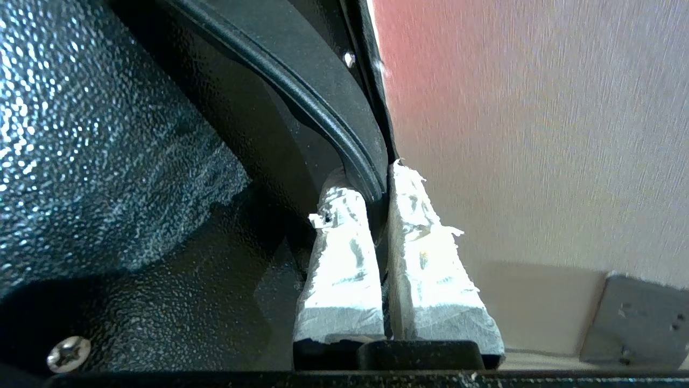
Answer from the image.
z offset the point at [512, 344] from the point at [418, 162] ... 109 mm
depth to the point at [407, 99] ... 372 mm
nearer the camera, the point at [574, 242] or the point at [628, 61] ... the point at [628, 61]
extra depth of the point at [595, 266] over the point at [625, 71] ... 111 mm
